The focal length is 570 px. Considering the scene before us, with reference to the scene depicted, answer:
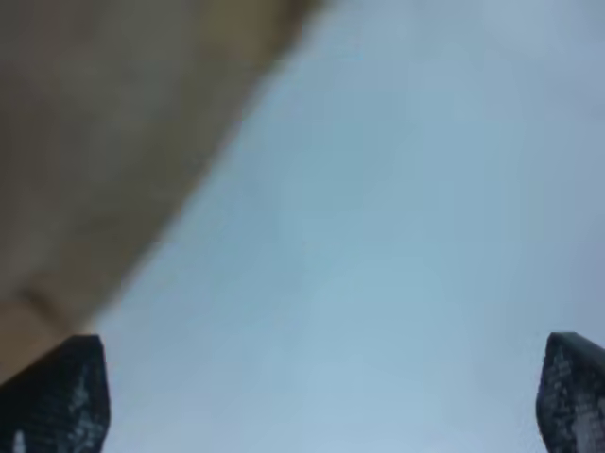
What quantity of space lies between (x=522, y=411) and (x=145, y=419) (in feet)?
0.57

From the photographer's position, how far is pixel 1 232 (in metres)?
0.27

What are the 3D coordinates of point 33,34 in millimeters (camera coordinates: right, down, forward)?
(-118, -84, 253)

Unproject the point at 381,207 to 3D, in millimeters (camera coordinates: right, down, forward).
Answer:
(34, -9, 254)

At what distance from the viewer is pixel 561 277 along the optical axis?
0.25 meters

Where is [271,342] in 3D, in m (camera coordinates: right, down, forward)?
(-0.015, 0.053, 0.264)

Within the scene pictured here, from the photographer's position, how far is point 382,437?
10.45 inches

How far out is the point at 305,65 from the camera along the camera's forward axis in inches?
9.79

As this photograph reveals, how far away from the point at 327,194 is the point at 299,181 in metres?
0.01

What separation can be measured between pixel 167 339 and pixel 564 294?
17.8 cm

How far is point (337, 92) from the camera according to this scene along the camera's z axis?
0.818ft

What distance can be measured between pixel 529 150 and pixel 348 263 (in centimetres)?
9.1

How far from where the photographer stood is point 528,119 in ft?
0.81

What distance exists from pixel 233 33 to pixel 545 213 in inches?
6.06

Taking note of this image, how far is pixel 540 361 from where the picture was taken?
0.841ft

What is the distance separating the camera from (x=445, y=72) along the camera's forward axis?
0.805ft

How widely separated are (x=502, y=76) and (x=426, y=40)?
0.04 meters

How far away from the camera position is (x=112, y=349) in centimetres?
27.0
